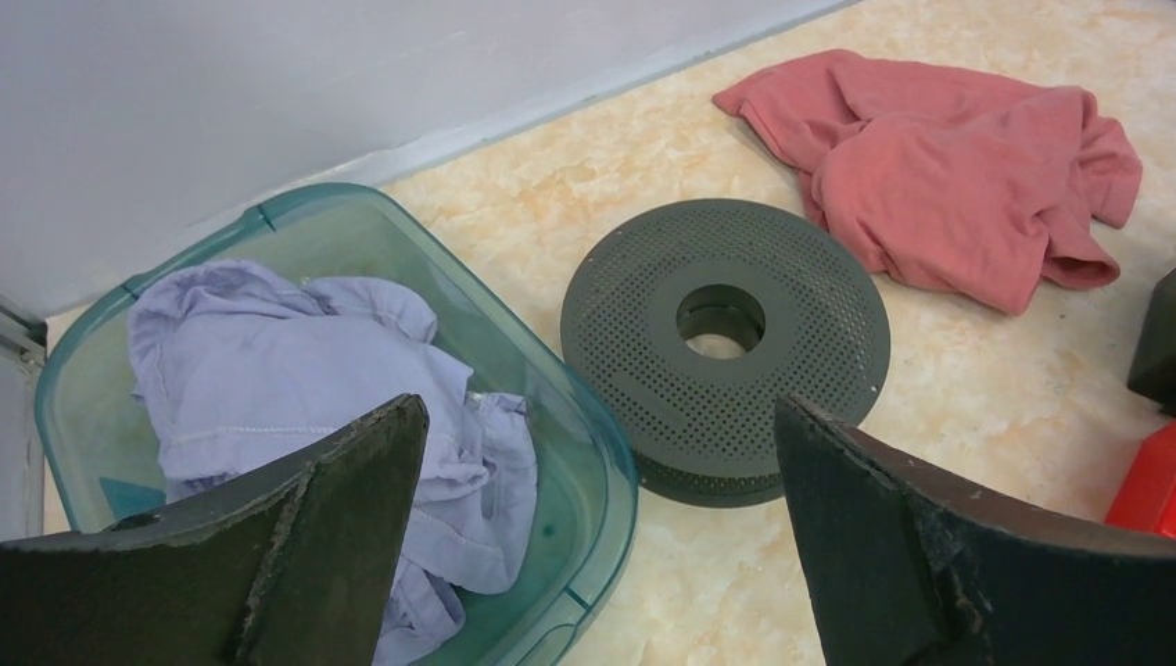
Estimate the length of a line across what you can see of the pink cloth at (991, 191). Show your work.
Actual size ~ 27.6 cm
Edges: (776, 157), (1129, 214)
Apparent size = sqrt((1129 - 776)**2 + (214 - 157)**2) = 358 px
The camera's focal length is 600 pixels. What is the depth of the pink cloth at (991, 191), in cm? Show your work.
Distance from the camera = focal length * actual size / apparent size = 600 * 27.6 / 358 = 46.3 cm
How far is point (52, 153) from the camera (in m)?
0.447
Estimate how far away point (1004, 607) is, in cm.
6.4
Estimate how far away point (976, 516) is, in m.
0.075
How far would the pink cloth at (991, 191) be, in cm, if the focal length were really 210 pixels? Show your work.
Distance from the camera = focal length * actual size / apparent size = 210 * 27.6 / 358 = 16.2 cm
